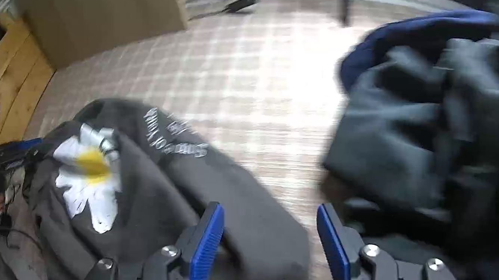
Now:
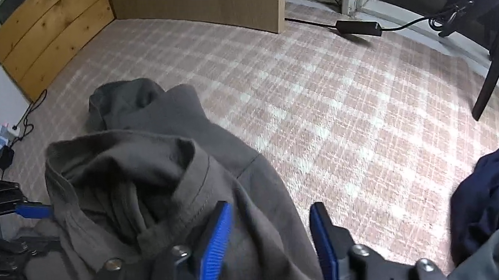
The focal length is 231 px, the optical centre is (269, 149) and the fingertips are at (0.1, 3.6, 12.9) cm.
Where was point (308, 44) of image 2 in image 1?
[209, 28]
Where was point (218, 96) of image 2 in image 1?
[161, 82]
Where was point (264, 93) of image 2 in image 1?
[190, 68]
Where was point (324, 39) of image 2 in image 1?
[221, 20]
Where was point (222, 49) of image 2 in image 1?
[153, 54]
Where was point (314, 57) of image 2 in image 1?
[215, 35]
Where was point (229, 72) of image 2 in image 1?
[163, 66]
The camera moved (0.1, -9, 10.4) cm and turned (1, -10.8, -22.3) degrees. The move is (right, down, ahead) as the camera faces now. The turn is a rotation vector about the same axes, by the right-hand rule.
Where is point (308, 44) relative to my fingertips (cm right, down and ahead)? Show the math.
Same point in image 1: (209, 28)
Lens distortion: too large to triangulate
Depth: about 28.5 cm
Right of the camera: about 5.3 cm
Down from the camera: about -14.3 cm
Offset = (right, down, depth) - fingertips = (5.3, -14.3, 28.5) - (0.1, 3.6, 12.9) = (5.2, -17.9, 15.6) cm
Is that point where the fingertips would close? no
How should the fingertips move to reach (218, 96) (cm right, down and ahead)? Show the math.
Same point in image 1: (161, 82)
Lens distortion: too large to triangulate
Depth: about 25.5 cm
Right of the camera: about -5.8 cm
Down from the camera: about -6.1 cm
Offset = (right, down, depth) - fingertips = (-5.8, -6.1, 25.5) - (0.1, 3.6, 12.9) = (-5.9, -9.7, 12.6) cm
Is that point where the fingertips would close? no
